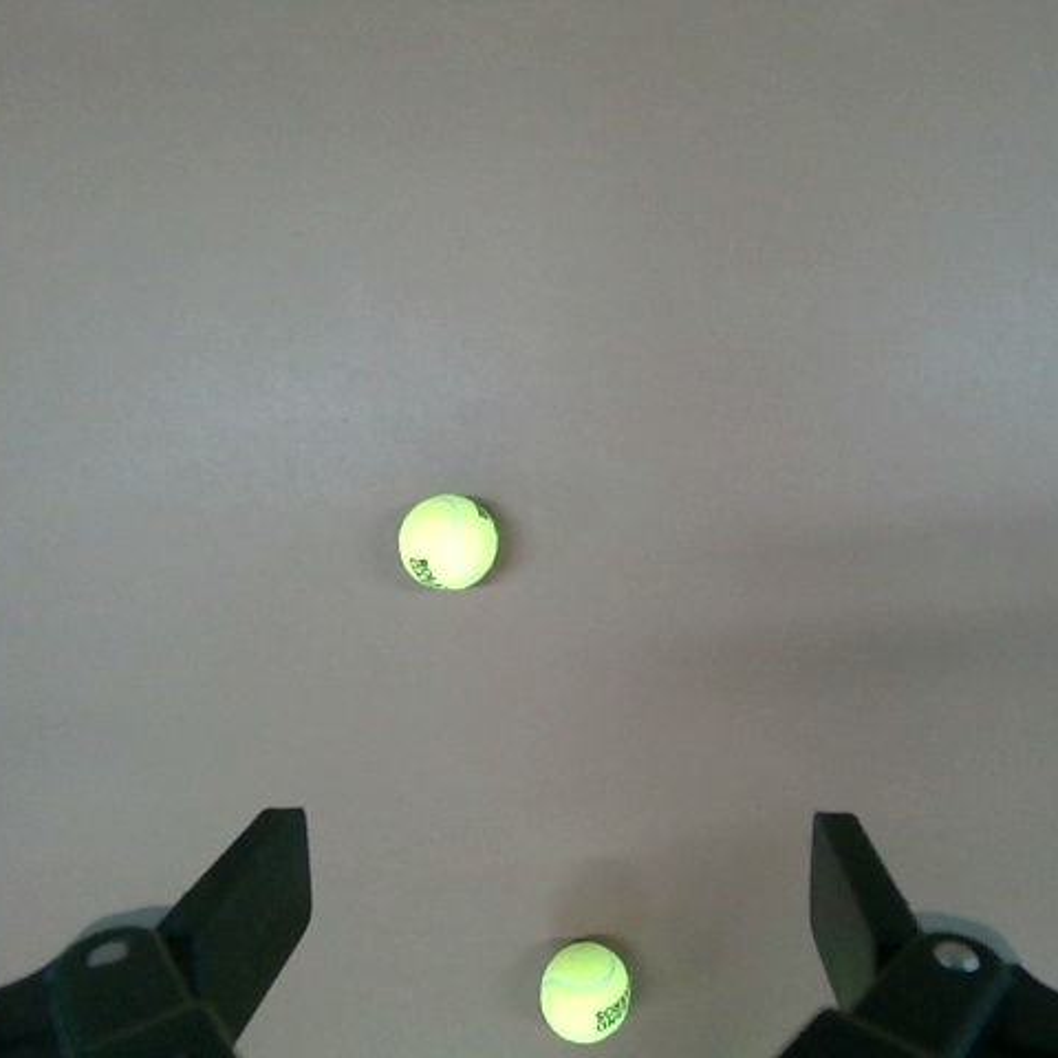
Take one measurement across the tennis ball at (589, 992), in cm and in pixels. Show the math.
True size ≈ 6.6 cm
Edges: (541, 992), (629, 992)
Apparent size = 629 - 541 = 88 px
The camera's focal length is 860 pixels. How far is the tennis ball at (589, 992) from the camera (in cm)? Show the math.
Distance = focal length * true size / apparent size = 860 * 6.6 / 88 = 64.5 cm
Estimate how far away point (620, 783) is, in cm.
66.3
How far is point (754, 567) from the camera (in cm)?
64.7
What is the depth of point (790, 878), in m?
0.672
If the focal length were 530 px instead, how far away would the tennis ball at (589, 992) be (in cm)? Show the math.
Distance = focal length * true size / apparent size = 530 * 6.6 / 88 = 39.8 cm
